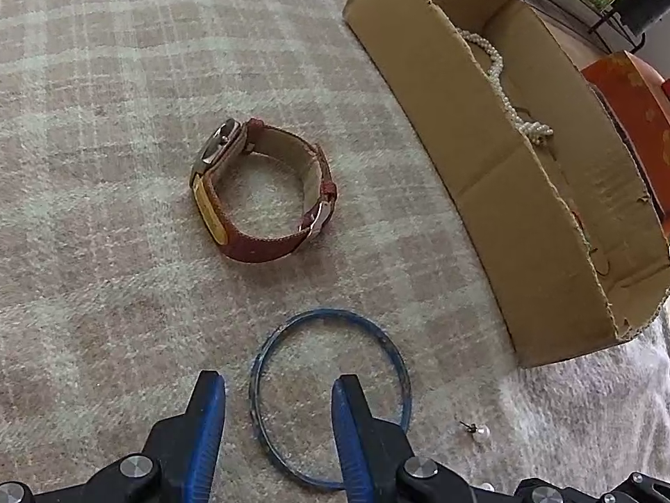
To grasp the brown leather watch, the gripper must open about 54 millimeters.
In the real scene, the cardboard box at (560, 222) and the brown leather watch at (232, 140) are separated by 144 millimeters, point to point.
